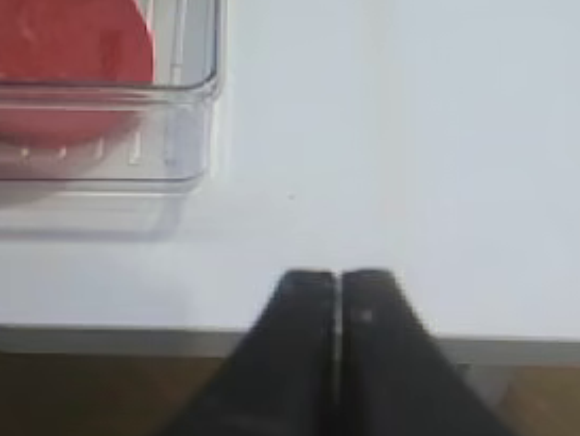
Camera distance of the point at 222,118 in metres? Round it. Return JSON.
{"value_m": 0.34}
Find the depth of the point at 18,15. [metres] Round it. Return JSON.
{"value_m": 0.32}
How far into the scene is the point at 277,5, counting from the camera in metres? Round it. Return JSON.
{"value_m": 0.37}
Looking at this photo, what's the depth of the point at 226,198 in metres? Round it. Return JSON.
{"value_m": 0.32}
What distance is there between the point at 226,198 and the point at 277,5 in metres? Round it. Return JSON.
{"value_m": 0.08}
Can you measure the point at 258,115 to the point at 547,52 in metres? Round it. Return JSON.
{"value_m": 0.11}
